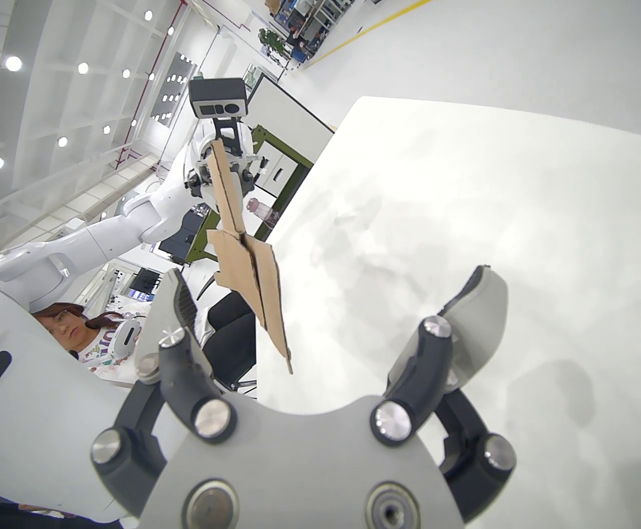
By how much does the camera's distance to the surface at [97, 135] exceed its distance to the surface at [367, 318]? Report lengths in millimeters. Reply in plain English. Something like 4188 millimetres.
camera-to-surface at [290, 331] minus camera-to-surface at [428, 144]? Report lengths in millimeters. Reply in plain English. Around 118 millimetres deeper.
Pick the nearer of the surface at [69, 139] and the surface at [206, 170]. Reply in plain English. Looks like the surface at [206, 170].
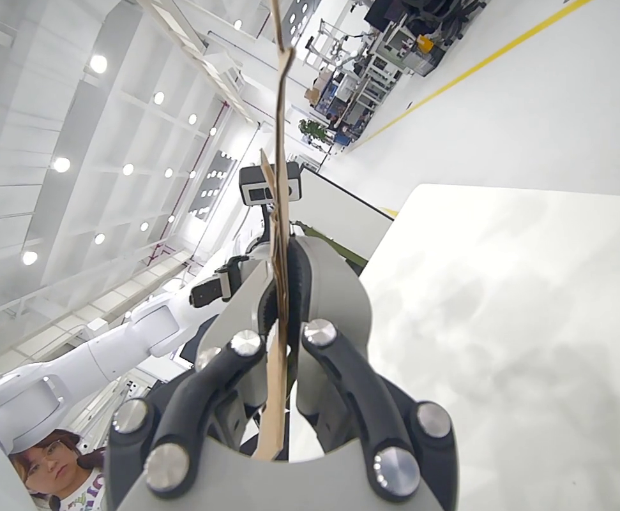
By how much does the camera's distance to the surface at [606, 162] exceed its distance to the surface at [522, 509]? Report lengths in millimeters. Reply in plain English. Something like 575 millimetres.
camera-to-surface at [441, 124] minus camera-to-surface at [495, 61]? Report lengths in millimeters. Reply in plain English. Around 285 millimetres deeper.
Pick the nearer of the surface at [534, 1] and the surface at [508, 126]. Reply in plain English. Looks like the surface at [508, 126].
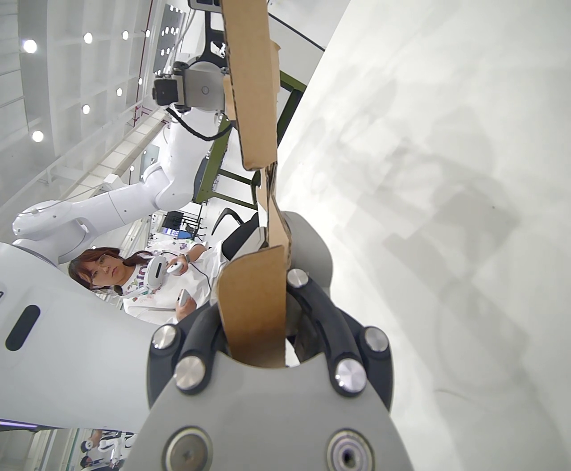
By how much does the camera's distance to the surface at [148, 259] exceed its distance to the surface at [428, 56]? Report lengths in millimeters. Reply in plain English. Something like 744 millimetres.
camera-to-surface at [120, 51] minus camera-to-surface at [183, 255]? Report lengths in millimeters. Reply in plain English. Around 3286 millimetres deeper.
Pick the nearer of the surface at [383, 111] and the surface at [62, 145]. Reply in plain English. Looks like the surface at [383, 111].
